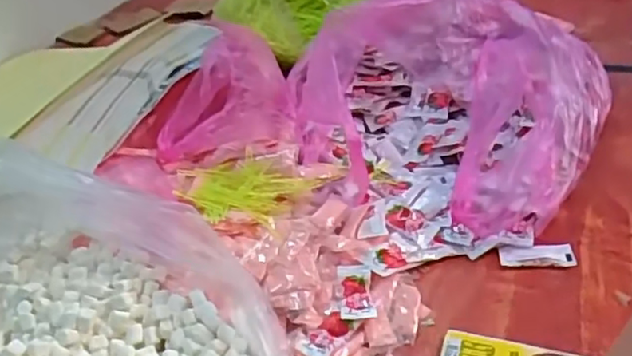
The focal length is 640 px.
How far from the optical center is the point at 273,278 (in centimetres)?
52.6

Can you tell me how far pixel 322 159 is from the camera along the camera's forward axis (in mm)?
659

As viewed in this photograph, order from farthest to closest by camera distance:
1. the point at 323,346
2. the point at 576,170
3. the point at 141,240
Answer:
the point at 576,170
the point at 141,240
the point at 323,346

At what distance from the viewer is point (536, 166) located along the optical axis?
1.798 feet

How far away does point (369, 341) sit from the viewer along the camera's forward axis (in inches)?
18.90

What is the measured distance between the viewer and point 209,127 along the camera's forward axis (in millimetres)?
634

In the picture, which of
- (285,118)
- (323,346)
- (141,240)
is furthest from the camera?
(285,118)

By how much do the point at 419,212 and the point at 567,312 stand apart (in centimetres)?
14.8

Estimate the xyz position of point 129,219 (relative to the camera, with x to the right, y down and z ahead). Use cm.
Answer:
(-15.2, 3.4, 52.1)

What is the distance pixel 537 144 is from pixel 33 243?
443mm

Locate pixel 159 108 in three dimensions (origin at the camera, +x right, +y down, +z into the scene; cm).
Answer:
(-17.9, -7.9, 72.4)

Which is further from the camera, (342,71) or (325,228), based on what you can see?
(342,71)

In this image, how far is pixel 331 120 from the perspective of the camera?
580mm

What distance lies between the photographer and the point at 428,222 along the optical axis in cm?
56.6

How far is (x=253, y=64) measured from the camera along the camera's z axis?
0.71 meters

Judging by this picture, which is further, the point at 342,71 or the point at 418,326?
the point at 342,71

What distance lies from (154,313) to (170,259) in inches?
1.87

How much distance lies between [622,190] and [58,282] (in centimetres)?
50.0

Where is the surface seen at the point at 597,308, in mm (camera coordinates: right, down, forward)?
(213, 99, 491)

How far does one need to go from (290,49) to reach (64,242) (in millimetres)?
391

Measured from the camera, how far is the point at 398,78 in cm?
73.3

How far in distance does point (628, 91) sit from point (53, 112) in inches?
25.17

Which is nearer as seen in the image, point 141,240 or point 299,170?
point 141,240
